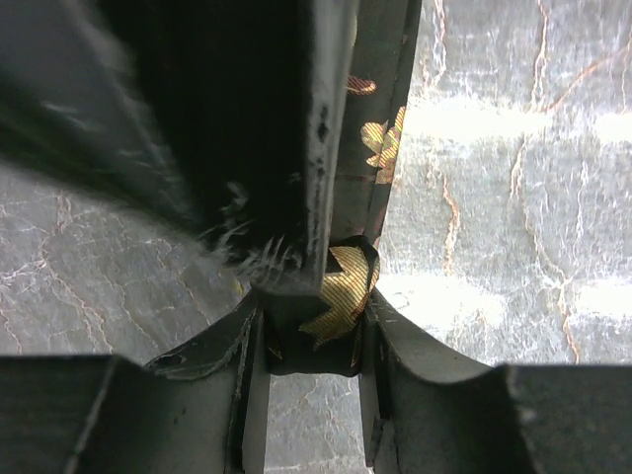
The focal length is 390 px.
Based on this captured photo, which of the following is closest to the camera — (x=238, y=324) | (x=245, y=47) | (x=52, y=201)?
(x=245, y=47)

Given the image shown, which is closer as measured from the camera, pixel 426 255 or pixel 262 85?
pixel 262 85

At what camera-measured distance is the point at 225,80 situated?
0.155 feet

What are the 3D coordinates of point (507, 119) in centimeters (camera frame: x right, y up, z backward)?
(7.3, 4.7, -15.1)

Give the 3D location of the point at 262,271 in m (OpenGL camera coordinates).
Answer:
(-0.012, -0.007, -0.080)

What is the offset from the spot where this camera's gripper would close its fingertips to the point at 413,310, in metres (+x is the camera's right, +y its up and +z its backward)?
(0.040, -0.011, -0.012)

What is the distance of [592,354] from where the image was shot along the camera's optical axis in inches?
6.65

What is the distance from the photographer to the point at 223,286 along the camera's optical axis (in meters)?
0.155

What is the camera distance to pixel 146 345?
15.7 cm

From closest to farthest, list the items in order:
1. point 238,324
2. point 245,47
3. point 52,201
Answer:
point 245,47 → point 238,324 → point 52,201

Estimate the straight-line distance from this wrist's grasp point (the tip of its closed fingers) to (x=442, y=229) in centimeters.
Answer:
5.6

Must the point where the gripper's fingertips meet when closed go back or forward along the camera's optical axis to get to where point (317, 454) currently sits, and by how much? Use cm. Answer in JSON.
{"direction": "forward", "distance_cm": 2.0}

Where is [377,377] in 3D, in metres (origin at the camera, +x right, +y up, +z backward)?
(0.014, -0.034, -0.094)

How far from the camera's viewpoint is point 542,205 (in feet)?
0.516

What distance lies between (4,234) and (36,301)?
28 mm

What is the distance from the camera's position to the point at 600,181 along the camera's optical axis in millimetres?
157

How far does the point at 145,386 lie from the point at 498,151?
15.1 cm

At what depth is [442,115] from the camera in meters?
0.150

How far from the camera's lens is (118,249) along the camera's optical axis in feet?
0.494

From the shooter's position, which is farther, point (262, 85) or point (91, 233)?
point (91, 233)

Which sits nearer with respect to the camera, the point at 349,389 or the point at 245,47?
the point at 245,47

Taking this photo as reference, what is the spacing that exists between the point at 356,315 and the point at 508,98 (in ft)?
0.346

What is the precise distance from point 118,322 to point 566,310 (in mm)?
187

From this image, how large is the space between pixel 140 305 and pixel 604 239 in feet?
0.634

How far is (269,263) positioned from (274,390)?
0.104 meters

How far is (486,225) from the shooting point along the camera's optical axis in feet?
0.516

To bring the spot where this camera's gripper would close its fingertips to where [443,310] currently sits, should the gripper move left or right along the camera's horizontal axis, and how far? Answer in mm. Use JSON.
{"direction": "right", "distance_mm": 53}
